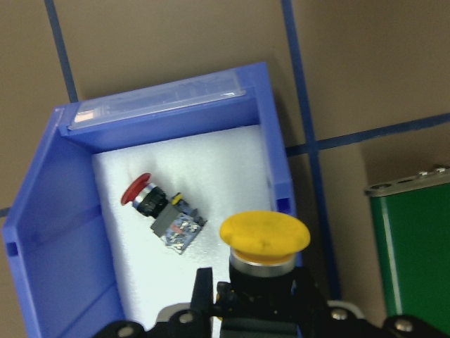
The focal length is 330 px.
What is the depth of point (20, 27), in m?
0.35
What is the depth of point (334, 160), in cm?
33.6
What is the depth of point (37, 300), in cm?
23.5
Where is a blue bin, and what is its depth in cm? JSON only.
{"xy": [57, 244], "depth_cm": 26.4}
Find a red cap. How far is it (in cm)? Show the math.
Position in the image: (136, 186)
Edges: (122, 203), (149, 173)
Size in the image = √((149 − 122)² + (203 − 173)²) = 40 px
Actual size ≈ 3.7 cm
Distance from the camera = focal length × actual size / size in the image = 330 × 3.7 / 40 = 30.5 cm
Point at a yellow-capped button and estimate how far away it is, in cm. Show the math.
Position in the image: (261, 235)
Edges: (221, 236), (309, 236)
Size in the image = 309 − 221 = 88 px
Actual size ≈ 3.9 cm
Distance from the camera = focal length × actual size / size in the image = 330 × 3.9 / 88 = 14.6 cm
